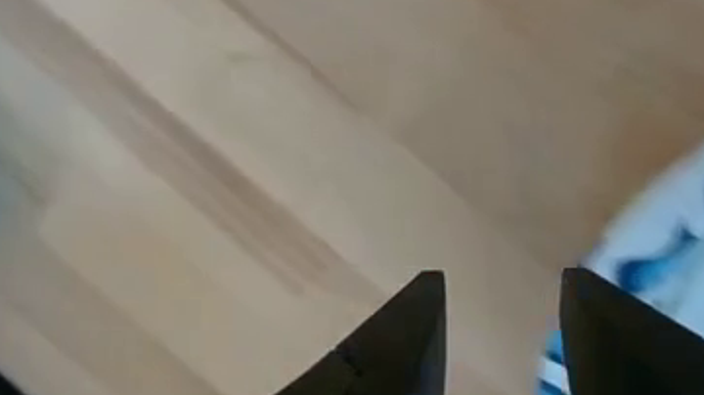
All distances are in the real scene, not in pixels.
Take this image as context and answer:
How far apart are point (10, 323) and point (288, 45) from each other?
196 mm

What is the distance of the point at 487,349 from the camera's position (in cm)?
19.5

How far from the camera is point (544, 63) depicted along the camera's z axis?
156mm

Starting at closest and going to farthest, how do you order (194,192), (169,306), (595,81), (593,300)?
(593,300) < (595,81) < (194,192) < (169,306)

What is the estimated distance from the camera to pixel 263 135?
0.201m

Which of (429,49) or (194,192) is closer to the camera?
(429,49)

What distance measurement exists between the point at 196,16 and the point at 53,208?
0.106 meters

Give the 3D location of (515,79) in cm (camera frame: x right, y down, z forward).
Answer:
(4.3, -3.1, 16.0)

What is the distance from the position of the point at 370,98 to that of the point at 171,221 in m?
0.093

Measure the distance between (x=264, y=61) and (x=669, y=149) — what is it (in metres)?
0.116

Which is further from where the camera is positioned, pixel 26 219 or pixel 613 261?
pixel 26 219

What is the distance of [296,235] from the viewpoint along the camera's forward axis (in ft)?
0.695

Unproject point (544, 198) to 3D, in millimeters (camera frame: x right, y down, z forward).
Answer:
(53, 0, 170)

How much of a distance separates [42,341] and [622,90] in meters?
0.260

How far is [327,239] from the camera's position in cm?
20.7

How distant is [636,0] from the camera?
0.140 metres

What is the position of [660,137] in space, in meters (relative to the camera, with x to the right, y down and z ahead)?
(0.078, -0.015, 0.150)

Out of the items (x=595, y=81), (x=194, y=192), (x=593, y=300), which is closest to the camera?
(x=593, y=300)

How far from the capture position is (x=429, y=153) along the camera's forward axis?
179mm

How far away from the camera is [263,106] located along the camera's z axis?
0.645ft

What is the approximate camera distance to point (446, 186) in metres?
0.181

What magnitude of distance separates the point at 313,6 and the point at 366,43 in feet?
0.059
